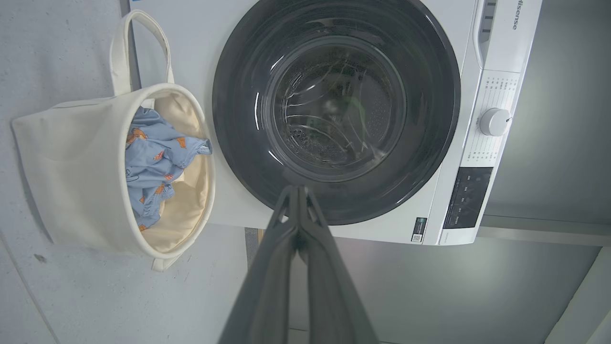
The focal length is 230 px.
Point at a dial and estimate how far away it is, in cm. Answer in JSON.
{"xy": [495, 121], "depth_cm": 40.1}
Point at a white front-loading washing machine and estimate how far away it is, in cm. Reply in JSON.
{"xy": [355, 91], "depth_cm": 49.6}
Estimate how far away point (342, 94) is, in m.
0.50
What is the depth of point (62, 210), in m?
0.32
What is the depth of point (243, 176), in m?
0.51
